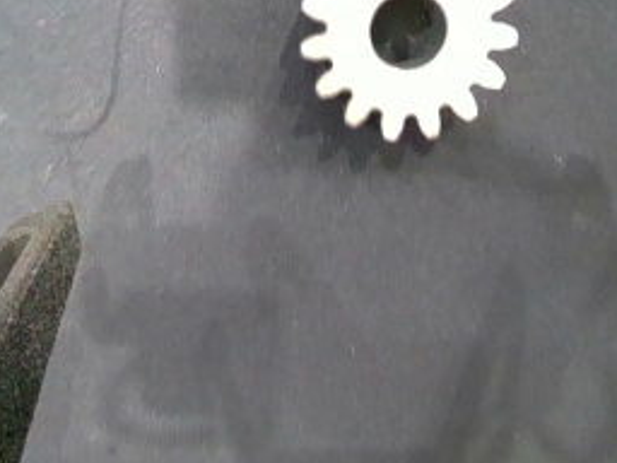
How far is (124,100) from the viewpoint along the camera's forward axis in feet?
0.597

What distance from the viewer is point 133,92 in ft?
0.595

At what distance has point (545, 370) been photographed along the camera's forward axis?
0.201 metres

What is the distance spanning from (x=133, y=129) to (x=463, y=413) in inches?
4.36

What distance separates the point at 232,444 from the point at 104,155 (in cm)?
8.3

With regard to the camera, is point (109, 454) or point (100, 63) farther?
point (109, 454)

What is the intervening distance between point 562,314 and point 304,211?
7.0 cm

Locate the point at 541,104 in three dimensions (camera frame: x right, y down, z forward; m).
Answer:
(0.054, -0.029, 0.182)

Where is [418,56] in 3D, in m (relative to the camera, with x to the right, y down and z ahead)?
(0.025, -0.040, 0.179)

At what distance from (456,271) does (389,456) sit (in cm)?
5.5

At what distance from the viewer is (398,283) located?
0.638ft

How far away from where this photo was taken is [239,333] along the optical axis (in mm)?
198

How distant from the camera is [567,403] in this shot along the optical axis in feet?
0.668

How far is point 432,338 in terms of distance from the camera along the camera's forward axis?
0.652ft

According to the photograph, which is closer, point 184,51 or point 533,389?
point 184,51

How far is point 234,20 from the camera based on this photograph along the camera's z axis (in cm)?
17.7

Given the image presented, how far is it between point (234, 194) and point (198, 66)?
0.101 ft

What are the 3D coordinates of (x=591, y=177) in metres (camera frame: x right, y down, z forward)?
(0.067, -0.013, 0.187)

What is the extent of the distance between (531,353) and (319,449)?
61 millimetres

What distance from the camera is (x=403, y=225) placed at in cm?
19.0

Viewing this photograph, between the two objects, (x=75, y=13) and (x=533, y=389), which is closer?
(x=75, y=13)
